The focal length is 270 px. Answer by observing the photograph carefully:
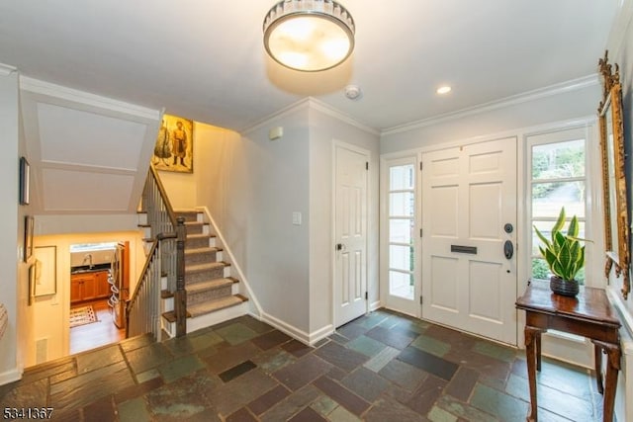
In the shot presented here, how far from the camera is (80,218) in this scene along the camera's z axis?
353 centimetres

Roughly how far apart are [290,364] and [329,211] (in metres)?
1.47

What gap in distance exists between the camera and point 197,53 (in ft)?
6.07

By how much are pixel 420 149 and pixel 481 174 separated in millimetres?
713

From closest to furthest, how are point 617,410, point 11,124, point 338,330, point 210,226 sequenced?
point 617,410 → point 11,124 → point 338,330 → point 210,226

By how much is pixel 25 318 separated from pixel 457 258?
14.2ft

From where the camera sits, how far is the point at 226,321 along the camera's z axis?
319 cm

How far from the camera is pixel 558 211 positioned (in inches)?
93.4

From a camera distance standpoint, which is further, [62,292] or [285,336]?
[62,292]

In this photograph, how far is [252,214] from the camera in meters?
3.38

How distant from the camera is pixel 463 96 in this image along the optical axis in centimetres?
252

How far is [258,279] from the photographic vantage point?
10.9 feet

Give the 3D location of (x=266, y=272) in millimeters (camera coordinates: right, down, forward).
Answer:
(-594, 730, 3188)

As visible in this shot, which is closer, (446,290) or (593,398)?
(593,398)

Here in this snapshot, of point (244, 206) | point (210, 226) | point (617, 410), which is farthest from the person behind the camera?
point (210, 226)

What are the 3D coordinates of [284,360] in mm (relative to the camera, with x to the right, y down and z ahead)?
(-283, 1316, 2359)

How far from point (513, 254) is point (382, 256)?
56.4 inches

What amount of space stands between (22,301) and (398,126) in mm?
4124

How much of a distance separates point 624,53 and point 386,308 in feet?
10.1

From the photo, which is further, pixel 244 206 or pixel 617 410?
pixel 244 206

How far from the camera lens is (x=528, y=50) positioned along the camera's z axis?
72.1 inches

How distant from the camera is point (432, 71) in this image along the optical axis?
2.09 metres

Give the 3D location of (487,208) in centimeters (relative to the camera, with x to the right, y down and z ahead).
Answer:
(174, -3, 272)
